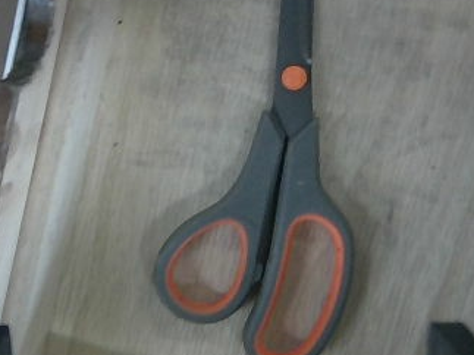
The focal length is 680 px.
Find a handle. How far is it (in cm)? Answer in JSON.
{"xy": [294, 317], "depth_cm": 26.8}
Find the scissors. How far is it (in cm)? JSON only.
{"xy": [273, 238], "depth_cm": 26.3}
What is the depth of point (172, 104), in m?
0.274
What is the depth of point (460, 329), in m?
0.140
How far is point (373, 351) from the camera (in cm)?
27.4
